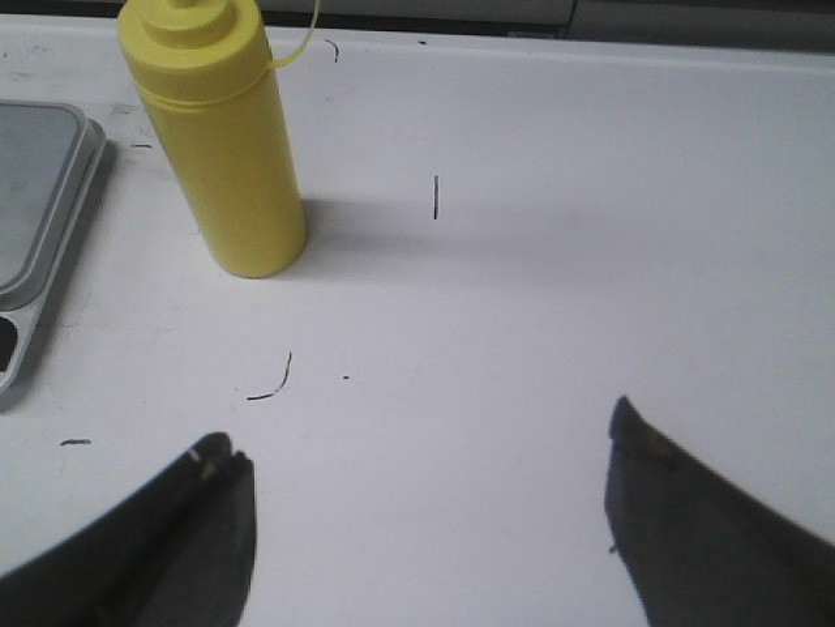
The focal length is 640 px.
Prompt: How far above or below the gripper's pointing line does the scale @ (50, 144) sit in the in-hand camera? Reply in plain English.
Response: I'd say 1.9 centimeters up.

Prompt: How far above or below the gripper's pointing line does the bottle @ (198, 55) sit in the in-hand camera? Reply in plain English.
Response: I'd say 7.1 centimeters up.

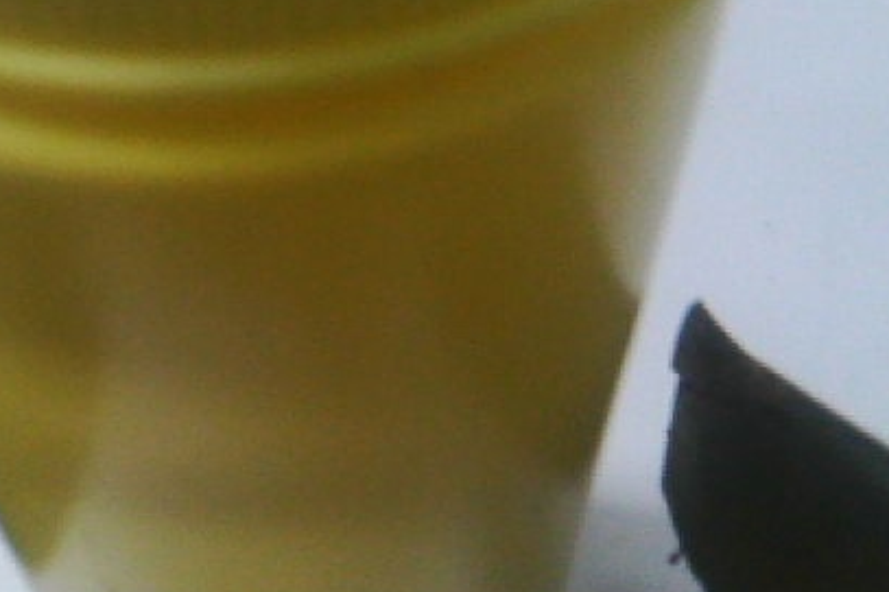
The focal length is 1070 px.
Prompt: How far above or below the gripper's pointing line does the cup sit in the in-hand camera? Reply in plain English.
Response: I'd say 4.5 centimeters up.

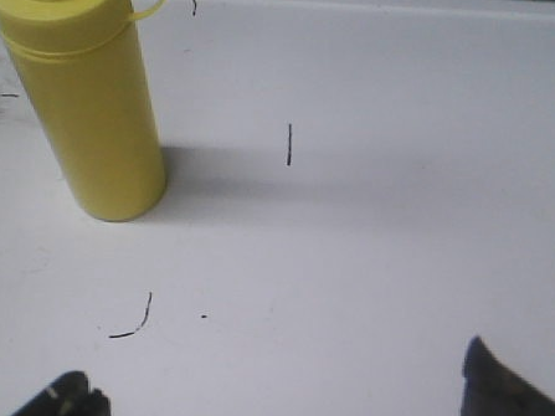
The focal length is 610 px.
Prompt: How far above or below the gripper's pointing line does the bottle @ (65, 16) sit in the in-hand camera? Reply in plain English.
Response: I'd say 6.9 centimeters up.

